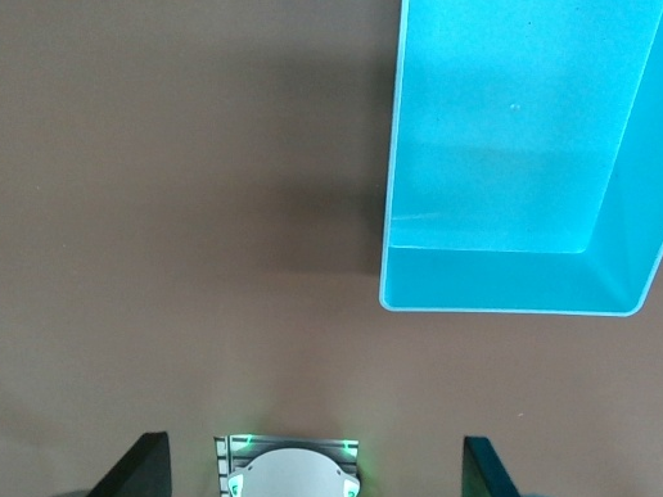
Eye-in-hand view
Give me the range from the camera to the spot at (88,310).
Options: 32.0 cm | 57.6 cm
57.6 cm

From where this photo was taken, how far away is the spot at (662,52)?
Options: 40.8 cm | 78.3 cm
40.8 cm

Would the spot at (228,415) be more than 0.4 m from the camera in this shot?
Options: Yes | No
Yes

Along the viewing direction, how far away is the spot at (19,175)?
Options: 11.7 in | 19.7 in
19.7 in

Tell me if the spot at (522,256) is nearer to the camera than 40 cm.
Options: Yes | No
No

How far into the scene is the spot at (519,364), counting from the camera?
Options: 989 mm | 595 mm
595 mm

